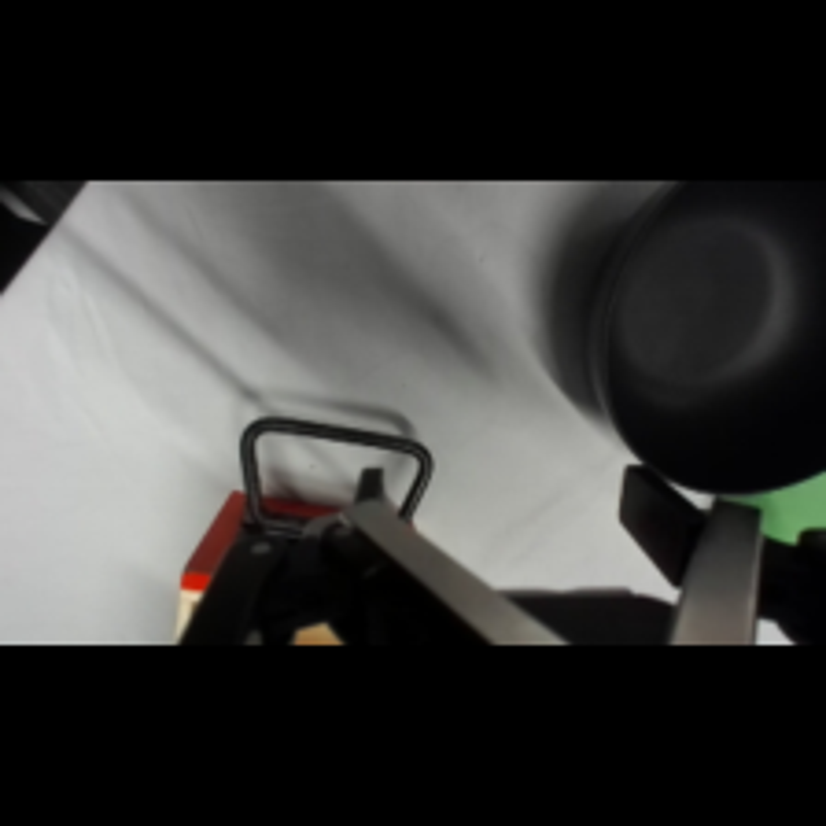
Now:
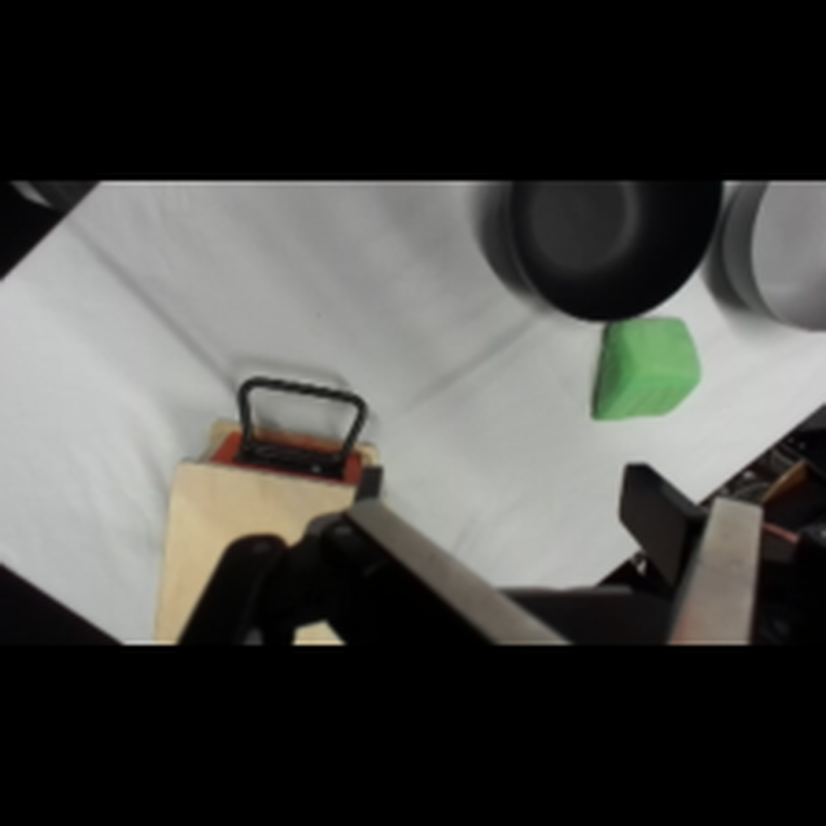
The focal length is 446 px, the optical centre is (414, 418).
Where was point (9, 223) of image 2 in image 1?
[2, 249]
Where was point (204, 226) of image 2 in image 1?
[138, 368]
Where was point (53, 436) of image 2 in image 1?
out of view
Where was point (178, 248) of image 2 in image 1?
[105, 401]
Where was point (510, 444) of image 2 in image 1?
hidden
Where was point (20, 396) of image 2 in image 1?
out of view
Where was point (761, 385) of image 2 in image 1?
out of view
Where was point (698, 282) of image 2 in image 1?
out of view
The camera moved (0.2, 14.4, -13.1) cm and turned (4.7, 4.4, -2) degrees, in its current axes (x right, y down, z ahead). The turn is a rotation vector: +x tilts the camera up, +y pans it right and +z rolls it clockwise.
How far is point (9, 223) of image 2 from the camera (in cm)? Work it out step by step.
Match in image 1: (2, 249)
Lens distortion: small
Corrected for the turn = (2, 249) rotated by (-4.7, -4.4, 2) degrees = (-46, 263)
Shift in x = -46 − 9 = -55 px
Pixels from centre = -46 − 414 = -460 px
Depth = (focal length × move right − pixels from centre × move ahead) / shift = (446 × 0.2 − (-460) × (-13.1)) / (-55) = (89.2 − 6026) / (-55) = -5936.8 / (-55) = 107.9 cm
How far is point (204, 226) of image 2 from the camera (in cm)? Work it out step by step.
Match in image 1: (138, 368)
Lens distortion: small
Corrected for the turn = (138, 368) rotated by (-4.7, -4.4, 2) degrees = (92, 393)
Shift in y = 393 − 226 = 167 px
Pixels from centre = 393 − 418 = -25 px
Depth = (focal length × move down − pixels from centre × move ahead) / shift = (446 × 14.4 − (-25) × (-13.1)) / 167 = (6422.4 − 327.5) / 167 = 6094.9 / 167 = 36.5 cm
